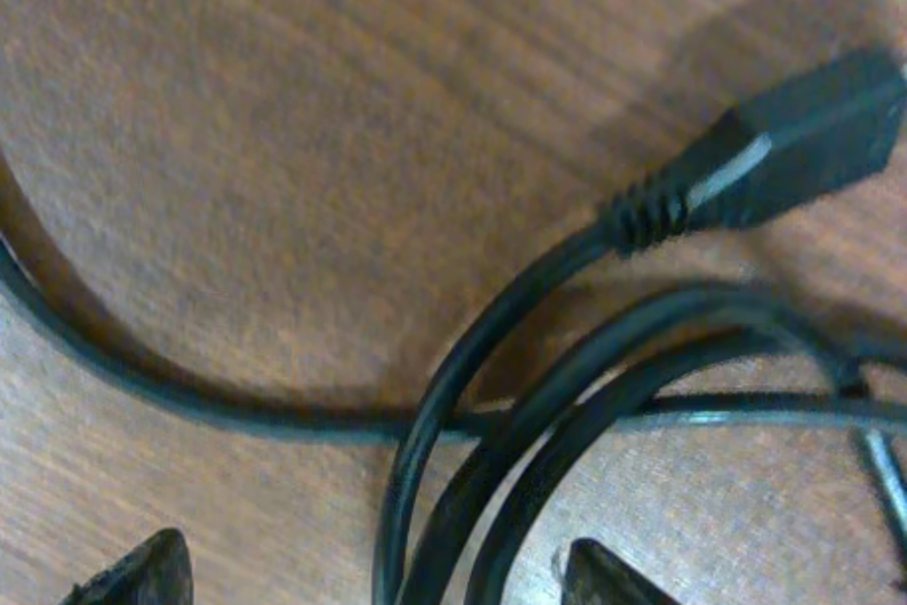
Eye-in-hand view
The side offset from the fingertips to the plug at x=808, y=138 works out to 6.4 cm to the right.
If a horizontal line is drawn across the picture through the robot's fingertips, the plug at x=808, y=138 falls above it.
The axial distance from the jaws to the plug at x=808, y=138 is 2.8 cm.
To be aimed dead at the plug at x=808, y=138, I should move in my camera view up.
